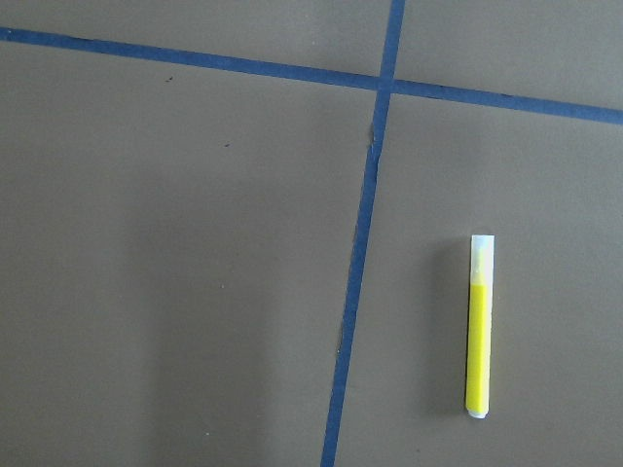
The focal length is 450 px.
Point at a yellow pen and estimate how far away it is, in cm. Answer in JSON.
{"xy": [481, 274], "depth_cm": 32.8}
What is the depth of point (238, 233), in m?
0.34
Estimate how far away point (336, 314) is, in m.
0.34
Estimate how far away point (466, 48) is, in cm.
33.0
